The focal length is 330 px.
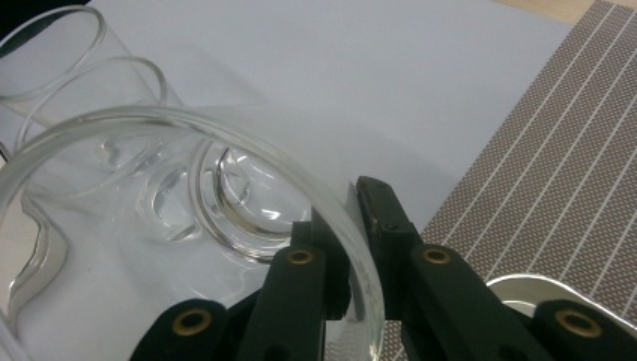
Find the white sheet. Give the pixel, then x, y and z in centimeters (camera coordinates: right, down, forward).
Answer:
(361, 91), at (3.1, -6.4, 23.2)

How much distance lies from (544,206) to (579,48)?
12.2cm

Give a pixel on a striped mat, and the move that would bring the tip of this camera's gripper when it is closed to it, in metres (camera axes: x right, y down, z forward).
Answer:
(555, 187), offset (0.120, -0.003, 0.063)

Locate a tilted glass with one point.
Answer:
(150, 226)

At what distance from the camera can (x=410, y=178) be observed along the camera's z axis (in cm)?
19.4

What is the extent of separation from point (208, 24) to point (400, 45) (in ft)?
0.585

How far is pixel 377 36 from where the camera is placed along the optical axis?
0.834 ft

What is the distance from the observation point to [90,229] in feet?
0.717

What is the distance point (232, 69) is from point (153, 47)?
9.5 cm

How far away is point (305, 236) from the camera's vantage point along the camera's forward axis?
83mm

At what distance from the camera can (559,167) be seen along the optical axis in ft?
0.591

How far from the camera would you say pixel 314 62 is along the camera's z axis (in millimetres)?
253

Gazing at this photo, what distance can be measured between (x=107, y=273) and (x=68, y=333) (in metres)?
0.037

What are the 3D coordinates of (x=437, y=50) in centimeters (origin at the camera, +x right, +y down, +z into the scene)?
(8.7, -9.5, 23.6)

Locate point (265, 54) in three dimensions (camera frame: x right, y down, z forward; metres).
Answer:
(-0.044, -0.103, 0.268)

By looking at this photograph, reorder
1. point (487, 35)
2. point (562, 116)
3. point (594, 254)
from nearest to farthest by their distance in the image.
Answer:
point (594, 254), point (562, 116), point (487, 35)

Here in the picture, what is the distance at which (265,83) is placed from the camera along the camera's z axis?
252mm

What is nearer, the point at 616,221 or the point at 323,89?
the point at 616,221

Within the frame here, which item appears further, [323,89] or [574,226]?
[323,89]

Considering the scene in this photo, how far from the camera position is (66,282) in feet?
0.670
